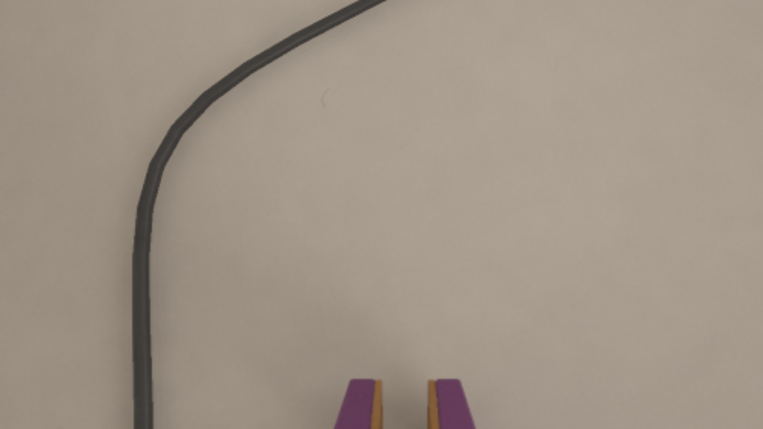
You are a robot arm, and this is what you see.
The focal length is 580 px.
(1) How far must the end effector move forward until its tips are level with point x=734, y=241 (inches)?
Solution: 1.1 in from the fingertips.
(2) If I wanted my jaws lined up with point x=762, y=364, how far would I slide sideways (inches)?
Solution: For point x=762, y=364: 2.7 in right.
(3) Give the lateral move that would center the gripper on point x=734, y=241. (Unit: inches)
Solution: That's 2.8 in right.
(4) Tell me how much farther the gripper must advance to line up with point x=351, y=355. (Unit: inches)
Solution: 0.4 in forward.
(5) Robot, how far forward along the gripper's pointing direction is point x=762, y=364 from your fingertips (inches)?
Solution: About 0.4 in.
